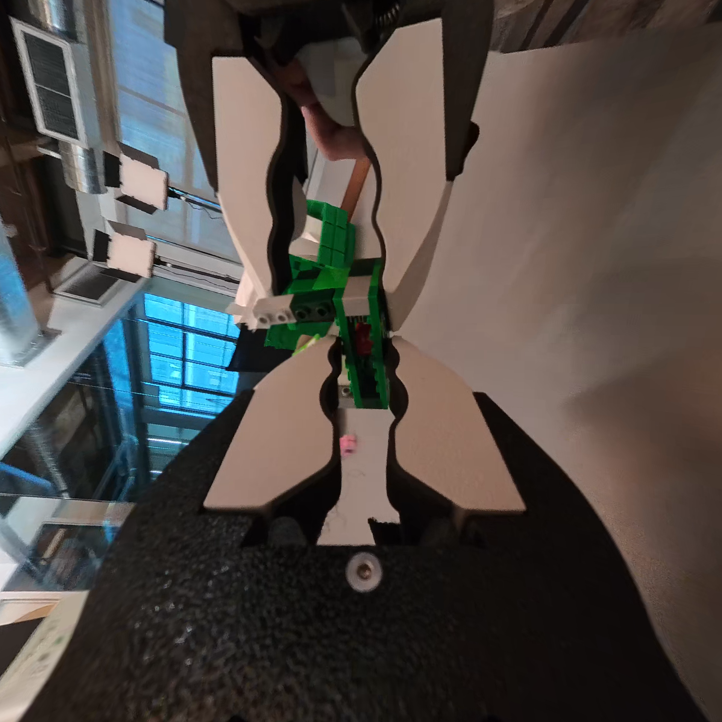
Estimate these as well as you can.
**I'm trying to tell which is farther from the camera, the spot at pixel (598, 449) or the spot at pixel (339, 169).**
The spot at pixel (339, 169) lies farther out.

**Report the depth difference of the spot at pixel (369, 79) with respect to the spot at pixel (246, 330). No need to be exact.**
I'd say -61 inches.

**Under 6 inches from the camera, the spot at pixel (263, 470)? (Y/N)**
Y.

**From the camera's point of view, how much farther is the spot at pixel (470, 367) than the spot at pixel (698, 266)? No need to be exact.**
By about 4 inches.

